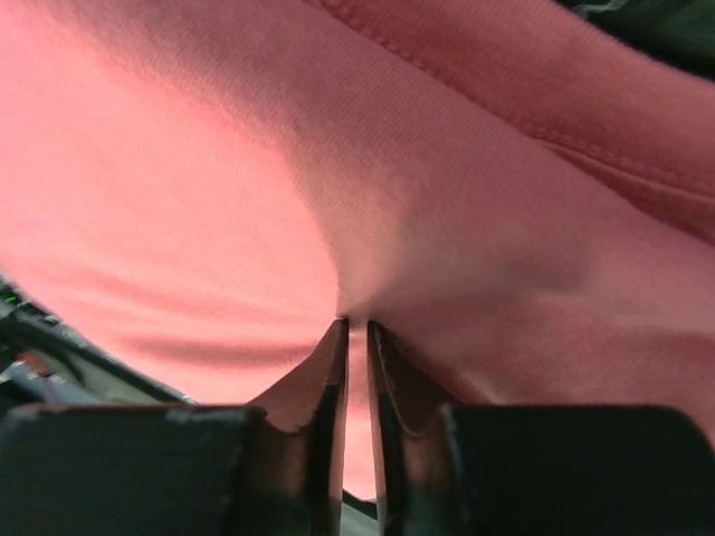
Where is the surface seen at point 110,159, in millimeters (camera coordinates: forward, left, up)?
(142, 82, 37)

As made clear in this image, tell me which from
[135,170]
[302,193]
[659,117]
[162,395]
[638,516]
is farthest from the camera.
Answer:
[162,395]

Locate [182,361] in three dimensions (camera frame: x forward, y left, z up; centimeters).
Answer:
(19.8, 8.1, -4.0)

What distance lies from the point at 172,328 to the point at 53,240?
6.4 centimetres

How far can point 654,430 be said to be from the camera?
0.033 meters

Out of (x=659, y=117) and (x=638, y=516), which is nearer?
(x=638, y=516)

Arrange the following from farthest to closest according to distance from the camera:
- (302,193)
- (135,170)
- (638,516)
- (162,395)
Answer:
(162,395) → (135,170) → (302,193) → (638,516)

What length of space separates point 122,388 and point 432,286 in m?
0.393

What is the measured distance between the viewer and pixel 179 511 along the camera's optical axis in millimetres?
30

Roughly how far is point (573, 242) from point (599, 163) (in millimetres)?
18

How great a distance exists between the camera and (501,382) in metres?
0.131

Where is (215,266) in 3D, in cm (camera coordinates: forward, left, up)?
(15.5, 5.2, 0.2)

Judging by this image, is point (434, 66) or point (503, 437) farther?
point (434, 66)

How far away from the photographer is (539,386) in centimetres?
12.7

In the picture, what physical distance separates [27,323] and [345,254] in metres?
0.422

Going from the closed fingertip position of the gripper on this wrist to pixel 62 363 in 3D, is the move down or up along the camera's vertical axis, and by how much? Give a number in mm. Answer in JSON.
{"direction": "down", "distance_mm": 73}

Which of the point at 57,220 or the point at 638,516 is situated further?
the point at 57,220

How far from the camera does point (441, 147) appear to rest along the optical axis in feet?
0.320

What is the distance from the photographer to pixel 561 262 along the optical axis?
0.329ft

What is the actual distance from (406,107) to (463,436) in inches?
3.09

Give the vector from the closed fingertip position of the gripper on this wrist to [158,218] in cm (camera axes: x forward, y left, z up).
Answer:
(0.2, 6.9, 3.8)

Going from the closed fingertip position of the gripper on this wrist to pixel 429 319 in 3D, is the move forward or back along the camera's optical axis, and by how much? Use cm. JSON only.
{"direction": "back", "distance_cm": 2.1}

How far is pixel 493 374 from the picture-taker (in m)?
0.131

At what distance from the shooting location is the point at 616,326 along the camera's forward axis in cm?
10.9

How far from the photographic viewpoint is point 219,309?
6.76 inches

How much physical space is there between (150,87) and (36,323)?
0.382 m

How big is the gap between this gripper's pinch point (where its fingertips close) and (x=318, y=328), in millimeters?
14
